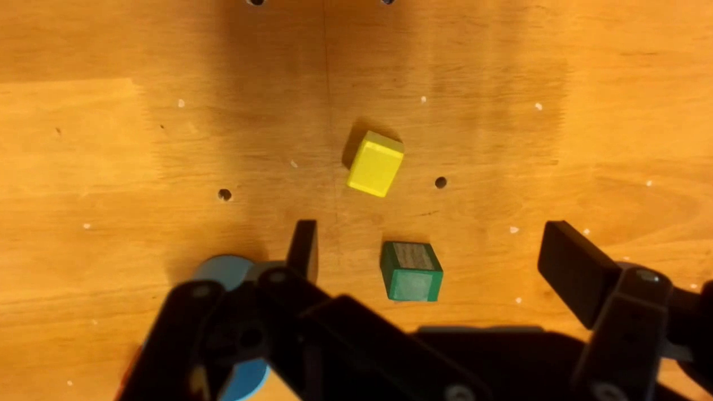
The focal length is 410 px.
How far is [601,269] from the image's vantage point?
126 millimetres

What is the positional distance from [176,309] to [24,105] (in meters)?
0.246

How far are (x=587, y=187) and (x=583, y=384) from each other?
279 millimetres

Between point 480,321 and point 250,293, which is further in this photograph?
point 480,321

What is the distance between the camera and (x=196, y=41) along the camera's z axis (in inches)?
10.02

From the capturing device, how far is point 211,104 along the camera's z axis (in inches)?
10.71

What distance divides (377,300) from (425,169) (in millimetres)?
117

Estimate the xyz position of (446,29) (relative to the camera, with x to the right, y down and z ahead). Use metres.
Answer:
(0.056, -0.108, 0.260)

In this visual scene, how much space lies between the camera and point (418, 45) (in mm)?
263

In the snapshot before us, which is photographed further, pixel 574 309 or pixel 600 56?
pixel 600 56

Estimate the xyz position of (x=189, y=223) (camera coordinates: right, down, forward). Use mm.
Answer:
(-122, 17, 304)

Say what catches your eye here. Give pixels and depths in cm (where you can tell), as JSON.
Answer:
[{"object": "green block", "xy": [413, 272], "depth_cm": 28.0}, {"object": "cup", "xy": [246, 379]}, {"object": "yellow block", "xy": [376, 165], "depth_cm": 26.3}]

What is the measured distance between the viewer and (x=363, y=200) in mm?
302

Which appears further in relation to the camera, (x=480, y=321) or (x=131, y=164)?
(x=480, y=321)

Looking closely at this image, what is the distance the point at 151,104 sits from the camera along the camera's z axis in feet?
0.880

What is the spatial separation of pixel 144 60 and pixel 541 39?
25.0 centimetres

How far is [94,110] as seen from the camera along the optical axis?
10.45 inches

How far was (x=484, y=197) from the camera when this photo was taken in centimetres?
31.1
